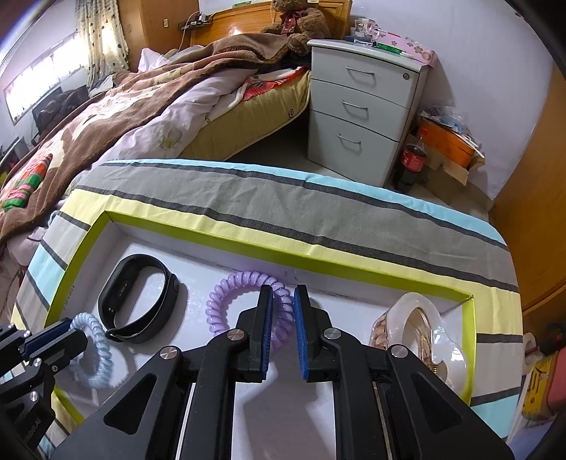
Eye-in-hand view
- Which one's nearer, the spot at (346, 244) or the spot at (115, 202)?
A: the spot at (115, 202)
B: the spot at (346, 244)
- B
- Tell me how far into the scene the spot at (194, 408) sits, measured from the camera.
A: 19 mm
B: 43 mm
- B
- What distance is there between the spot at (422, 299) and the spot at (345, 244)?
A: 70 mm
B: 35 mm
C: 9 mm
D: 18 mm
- A
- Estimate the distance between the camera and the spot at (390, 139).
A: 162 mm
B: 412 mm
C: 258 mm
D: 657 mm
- D
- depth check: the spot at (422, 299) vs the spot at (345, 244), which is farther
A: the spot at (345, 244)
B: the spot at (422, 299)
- A
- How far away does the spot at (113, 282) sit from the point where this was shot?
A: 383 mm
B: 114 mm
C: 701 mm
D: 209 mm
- B
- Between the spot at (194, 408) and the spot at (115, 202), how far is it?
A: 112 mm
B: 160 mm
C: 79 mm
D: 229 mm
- D
